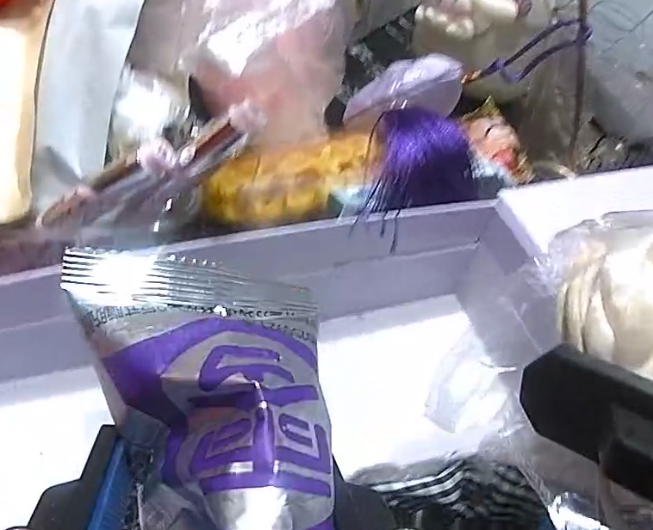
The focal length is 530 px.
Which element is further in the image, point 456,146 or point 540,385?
point 456,146

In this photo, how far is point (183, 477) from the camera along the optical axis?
0.280ft

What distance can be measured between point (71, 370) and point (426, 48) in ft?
1.033

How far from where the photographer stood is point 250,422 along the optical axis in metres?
0.088

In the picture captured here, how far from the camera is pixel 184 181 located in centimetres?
16.8

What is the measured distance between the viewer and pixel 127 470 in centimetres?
9.8

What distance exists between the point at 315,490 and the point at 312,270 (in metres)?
0.108

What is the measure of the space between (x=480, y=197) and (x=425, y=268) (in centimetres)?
3.7

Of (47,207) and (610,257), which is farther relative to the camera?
(47,207)

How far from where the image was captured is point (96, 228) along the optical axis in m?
0.166

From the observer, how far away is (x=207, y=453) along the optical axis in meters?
0.086

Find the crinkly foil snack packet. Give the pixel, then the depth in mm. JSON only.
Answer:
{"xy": [218, 411], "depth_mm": 91}

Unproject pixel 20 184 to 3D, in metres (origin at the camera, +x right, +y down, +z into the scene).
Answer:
(-0.104, -0.030, 0.160)

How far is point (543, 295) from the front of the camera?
0.102 m

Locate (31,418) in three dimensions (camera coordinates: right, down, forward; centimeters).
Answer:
(-10.5, 5.6, 16.4)

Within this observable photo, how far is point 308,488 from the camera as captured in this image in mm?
83

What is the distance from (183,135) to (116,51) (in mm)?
45

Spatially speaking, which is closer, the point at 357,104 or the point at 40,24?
the point at 40,24
